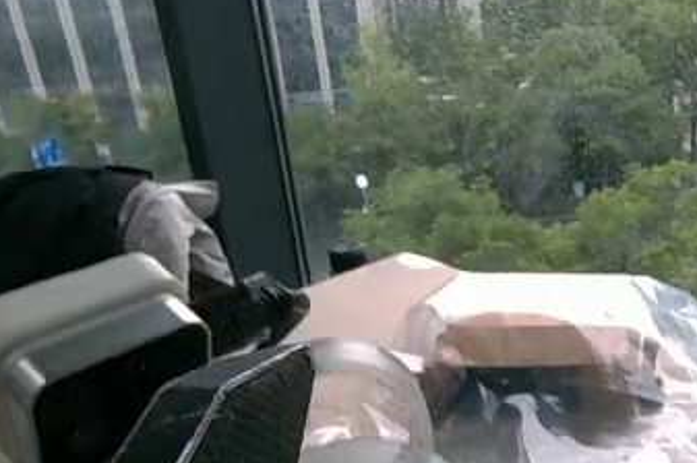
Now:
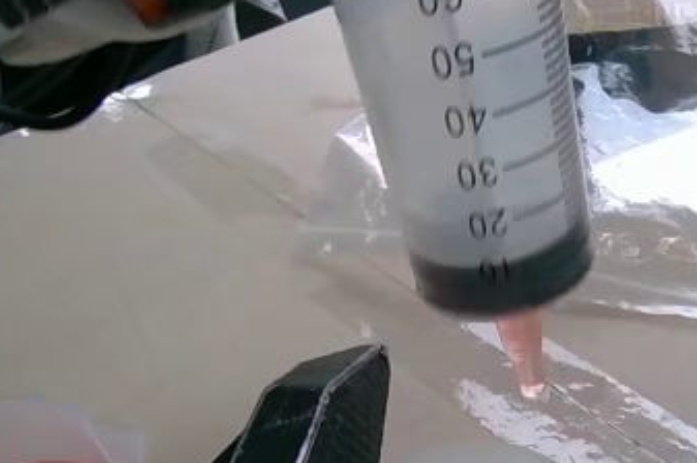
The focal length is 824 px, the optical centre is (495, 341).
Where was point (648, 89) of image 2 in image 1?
[579, 420]
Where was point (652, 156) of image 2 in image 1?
out of view
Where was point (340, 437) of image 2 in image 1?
on the gripper
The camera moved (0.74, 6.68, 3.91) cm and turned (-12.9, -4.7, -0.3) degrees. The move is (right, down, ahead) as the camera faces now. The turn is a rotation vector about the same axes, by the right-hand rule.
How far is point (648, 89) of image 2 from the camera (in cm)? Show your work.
Same point in image 1: (579, 420)
Lens distortion: small
With the camera's turn undone = (579, 420) rotated by (12.9, 4.7, 0.3) degrees = (649, 234)
Shift in y = 234 - 89 = 145 px
Pixels from centre = 234 - 341 = -107 px
Depth = (focal length * move down - pixels from centre * move ahead) / shift = (824 * 6.68 - (-107) * 3.91) / 145 = (5504.32 - (-418.37)) / 145 = 5922.69 / 145 = 40.8 cm
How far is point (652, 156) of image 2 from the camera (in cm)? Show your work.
Same point in image 1: out of view, so can't triangulate
Depth ~ 37.5 cm
